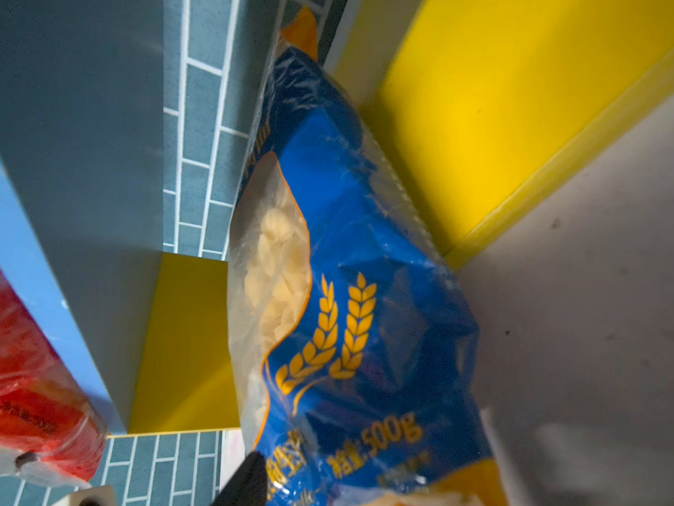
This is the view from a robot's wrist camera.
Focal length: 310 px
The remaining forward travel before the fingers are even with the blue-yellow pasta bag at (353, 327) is 0.9cm.
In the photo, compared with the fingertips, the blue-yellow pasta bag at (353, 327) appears higher.
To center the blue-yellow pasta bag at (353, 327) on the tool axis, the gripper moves 0.4cm to the right and 4.1cm up.
